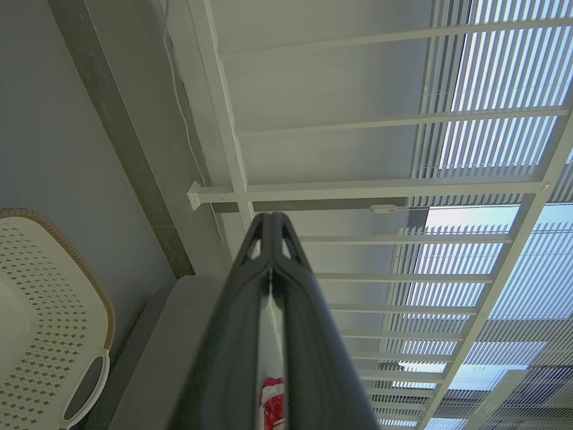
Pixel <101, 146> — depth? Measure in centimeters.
~59.5 cm
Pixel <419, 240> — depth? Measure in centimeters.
~102.5 cm
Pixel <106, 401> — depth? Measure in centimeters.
~51.8 cm
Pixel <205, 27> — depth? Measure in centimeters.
~58.3 cm
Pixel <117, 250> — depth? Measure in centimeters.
~64.2 cm
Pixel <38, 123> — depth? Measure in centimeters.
~44.9 cm
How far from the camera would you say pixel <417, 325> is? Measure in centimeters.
~135.3 cm
